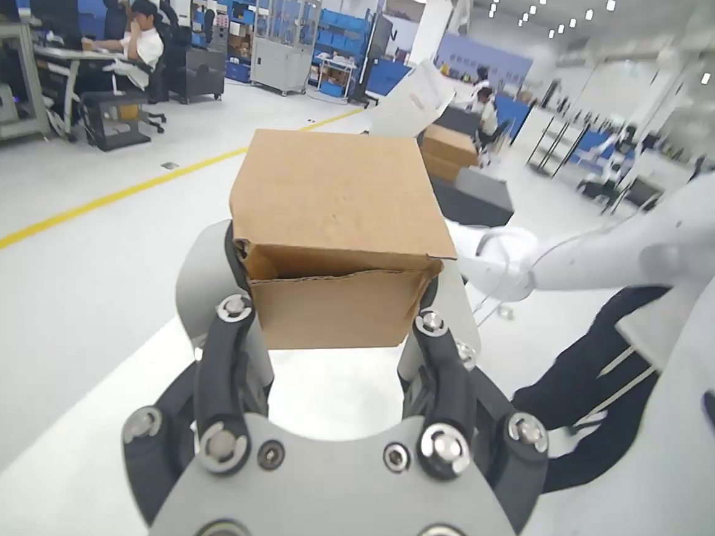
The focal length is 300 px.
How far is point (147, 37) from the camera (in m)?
2.599
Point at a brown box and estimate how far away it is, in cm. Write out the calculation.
Location: (342, 239)
Edge pixels: (234, 240), (449, 235)
Apparent span = √((449 - 234)² + (240 - 235)²) = 215 px
Actual span ≈ 7.3 cm
Distance from the camera = focal length × actual span / apparent span = 300 × 7.3 / 215 = 10.2 cm
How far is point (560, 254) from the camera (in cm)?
42.6
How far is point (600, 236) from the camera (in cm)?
39.2
